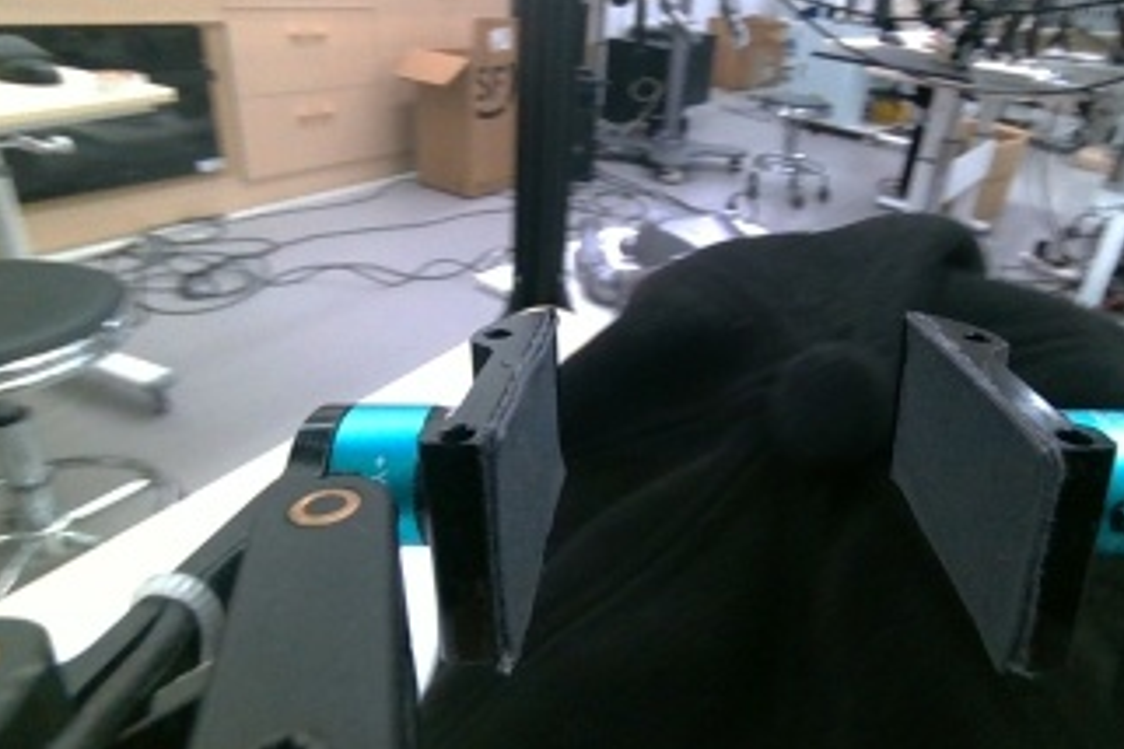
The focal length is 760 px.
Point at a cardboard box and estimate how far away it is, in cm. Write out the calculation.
Pixel: (467, 78)
Endpoints: (456, 50), (456, 194)
Span in the image = 194 - 50 = 144 px
Real span ≈ 54.0 cm
Depth = focal length · real span / span in the image = 760 · 54.0 / 144 = 285.0 cm
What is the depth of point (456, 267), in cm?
238.6
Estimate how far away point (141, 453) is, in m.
1.439
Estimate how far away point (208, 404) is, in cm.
161.0
